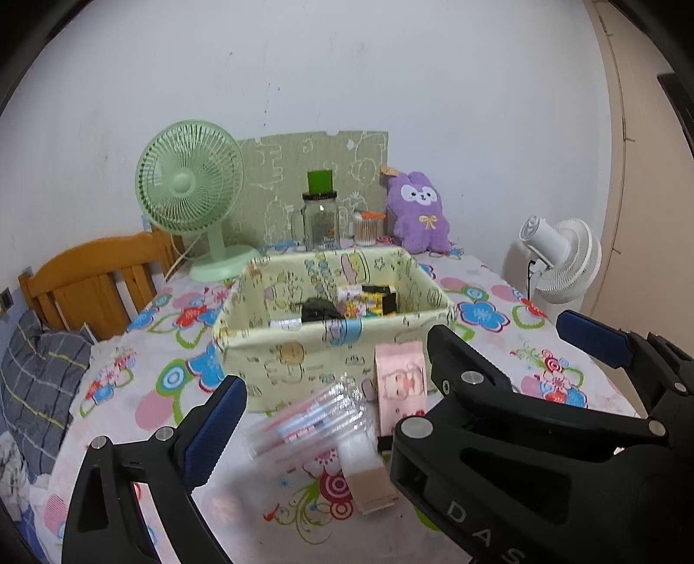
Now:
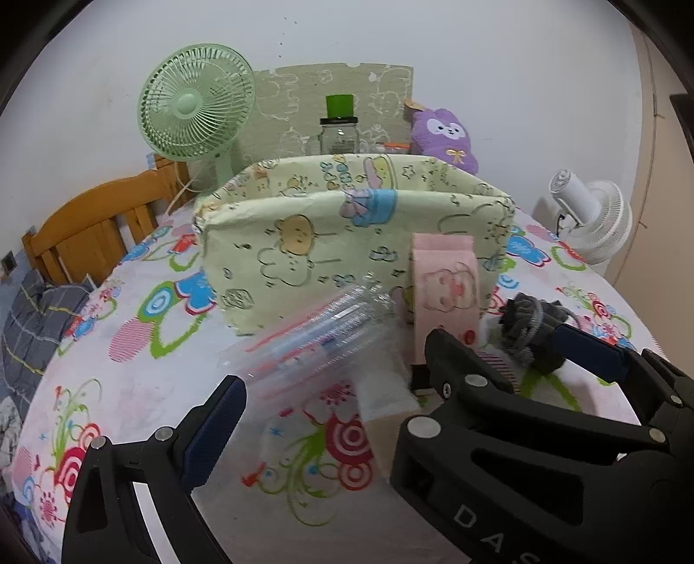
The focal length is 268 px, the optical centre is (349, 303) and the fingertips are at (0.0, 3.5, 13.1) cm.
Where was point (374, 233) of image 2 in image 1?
[347, 348]
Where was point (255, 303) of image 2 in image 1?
[263, 394]
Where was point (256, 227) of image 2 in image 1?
[262, 348]
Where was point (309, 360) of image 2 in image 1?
[305, 437]
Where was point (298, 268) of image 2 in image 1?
[294, 372]
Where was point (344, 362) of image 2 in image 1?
[330, 436]
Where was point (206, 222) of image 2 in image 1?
[225, 345]
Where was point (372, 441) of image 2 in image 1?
[351, 488]
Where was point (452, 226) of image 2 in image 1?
[405, 338]
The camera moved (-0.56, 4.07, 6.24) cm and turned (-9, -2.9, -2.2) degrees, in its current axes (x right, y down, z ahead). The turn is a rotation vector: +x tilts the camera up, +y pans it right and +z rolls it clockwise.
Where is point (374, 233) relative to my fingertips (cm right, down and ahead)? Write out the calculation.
In image 1: (347, 348)
Lens distortion: small
Without the rotation = (347, 348) rotated by (9, 2.9, 2.2) degrees = (360, 306)
Parallax in y = 306 - 233 = 73 px
Pixels from centre = 306 - 303 = 3 px
Depth = (focal length * move down - pixels from centre * move ahead) / parallax = (268 * 4.07 - 3 * 6.24) / 73 = (1090.76 - 18.72) / 73 = 1072.04 / 73 = 14.7 cm
Right of the camera ≈ 1.4 cm
Down from the camera ≈ -4.0 cm
From the fingertips = (right, down, depth) - fingertips = (1.4, -4.0, 14.7) - (0.0, 3.5, 13.1) = (1.4, -7.5, 1.6) cm
If I closed now, would that point be between the fingertips? no
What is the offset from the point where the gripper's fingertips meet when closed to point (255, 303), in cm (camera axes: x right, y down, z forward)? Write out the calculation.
In image 1: (263, 394)
Lens distortion: too large to triangulate
Depth by eye ≈ 16.2 cm
Right of the camera ≈ -6.0 cm
Down from the camera ≈ 0.0 cm
From the fingertips = (right, down, depth) - fingertips = (-6.0, 0.0, 16.2) - (0.0, 3.5, 13.1) = (-6.0, -3.5, 3.1) cm
If I closed now, would that point be between the fingertips? no
